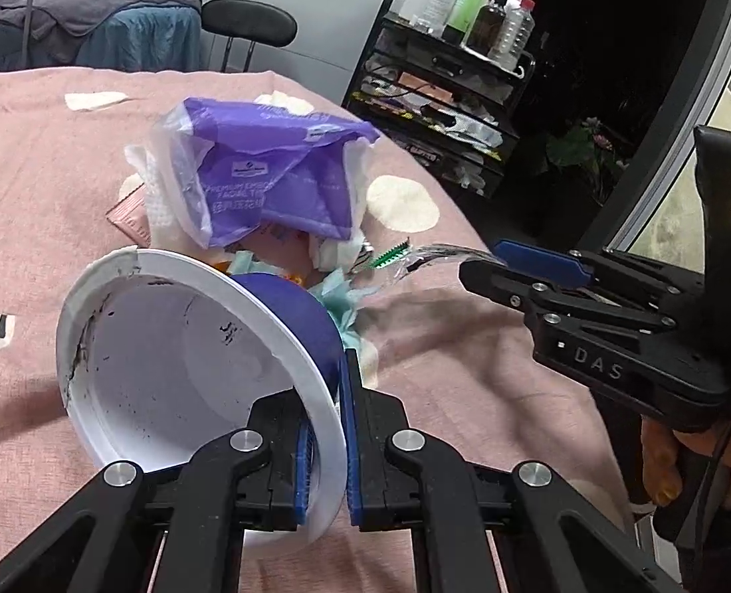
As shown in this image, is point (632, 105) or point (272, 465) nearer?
point (272, 465)

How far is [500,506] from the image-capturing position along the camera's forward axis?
70 mm

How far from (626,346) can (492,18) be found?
0.886 meters

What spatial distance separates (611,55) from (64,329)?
3182mm

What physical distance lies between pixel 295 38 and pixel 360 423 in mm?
1380

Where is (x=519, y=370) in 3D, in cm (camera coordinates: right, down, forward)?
(9.4, 4.6, 23.6)

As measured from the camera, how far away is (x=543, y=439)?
19.7 cm

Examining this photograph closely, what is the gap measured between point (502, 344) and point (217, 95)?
14.00 inches

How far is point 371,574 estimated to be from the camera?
122mm

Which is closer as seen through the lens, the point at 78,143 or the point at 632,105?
the point at 78,143

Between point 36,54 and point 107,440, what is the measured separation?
3.009ft

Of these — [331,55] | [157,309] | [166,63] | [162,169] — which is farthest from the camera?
[331,55]

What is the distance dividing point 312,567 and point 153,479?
0.083 m

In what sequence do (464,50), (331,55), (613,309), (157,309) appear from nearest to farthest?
1. (157,309)
2. (613,309)
3. (464,50)
4. (331,55)

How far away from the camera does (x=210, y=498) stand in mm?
61

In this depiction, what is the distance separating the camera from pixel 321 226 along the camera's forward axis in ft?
0.868

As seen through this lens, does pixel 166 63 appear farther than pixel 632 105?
No

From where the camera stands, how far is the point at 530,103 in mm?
2484

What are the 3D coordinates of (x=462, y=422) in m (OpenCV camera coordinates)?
(0.048, 0.062, 0.190)

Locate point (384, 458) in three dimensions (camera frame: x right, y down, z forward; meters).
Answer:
(0.004, 0.034, 0.080)

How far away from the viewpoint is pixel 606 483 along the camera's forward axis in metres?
0.191

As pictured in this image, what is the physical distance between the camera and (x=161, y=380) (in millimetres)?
126

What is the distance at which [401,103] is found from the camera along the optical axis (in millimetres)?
706
